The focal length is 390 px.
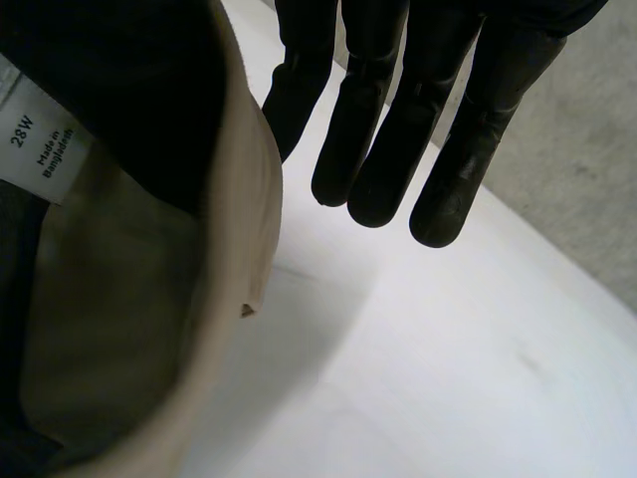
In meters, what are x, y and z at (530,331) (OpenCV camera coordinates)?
(0.188, 0.084, 0.341)

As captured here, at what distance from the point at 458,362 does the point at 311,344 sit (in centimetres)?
11.3

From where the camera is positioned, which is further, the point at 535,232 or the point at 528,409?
the point at 535,232

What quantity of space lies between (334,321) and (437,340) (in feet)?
0.27

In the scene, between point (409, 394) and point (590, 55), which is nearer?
point (409, 394)

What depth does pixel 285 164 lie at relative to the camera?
1.017 feet

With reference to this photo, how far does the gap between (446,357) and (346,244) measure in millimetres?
98

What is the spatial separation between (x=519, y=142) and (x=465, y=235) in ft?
0.90

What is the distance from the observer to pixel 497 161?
0.62 metres

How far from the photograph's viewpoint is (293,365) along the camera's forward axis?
18.2cm

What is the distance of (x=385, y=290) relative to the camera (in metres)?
0.27

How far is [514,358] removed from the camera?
0.959 ft

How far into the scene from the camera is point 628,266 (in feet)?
1.92

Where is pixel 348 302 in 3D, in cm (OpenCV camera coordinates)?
(2.0, 4.0, 23.4)

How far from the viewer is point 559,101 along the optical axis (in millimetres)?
555

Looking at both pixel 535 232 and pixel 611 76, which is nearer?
pixel 611 76

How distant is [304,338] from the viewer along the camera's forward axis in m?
0.20

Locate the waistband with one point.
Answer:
[240, 229]
